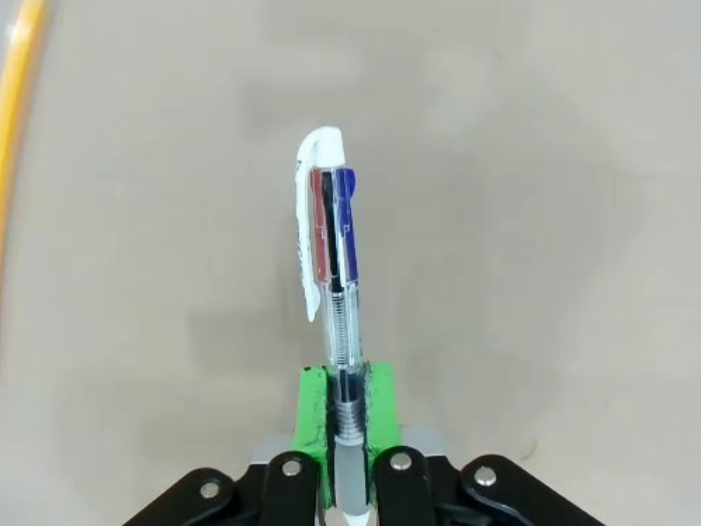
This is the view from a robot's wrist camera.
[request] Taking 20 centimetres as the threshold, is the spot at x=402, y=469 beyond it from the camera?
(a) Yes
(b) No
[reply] b
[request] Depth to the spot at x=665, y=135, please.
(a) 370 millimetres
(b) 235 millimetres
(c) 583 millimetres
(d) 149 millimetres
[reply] d
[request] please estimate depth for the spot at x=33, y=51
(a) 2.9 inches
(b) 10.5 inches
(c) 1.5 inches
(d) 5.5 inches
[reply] d
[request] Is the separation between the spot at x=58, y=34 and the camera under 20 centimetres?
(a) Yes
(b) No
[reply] a
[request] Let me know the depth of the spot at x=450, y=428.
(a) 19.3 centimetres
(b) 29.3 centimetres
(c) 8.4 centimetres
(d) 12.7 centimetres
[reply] a
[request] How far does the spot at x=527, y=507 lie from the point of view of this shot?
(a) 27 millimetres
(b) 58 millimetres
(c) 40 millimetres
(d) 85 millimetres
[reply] d
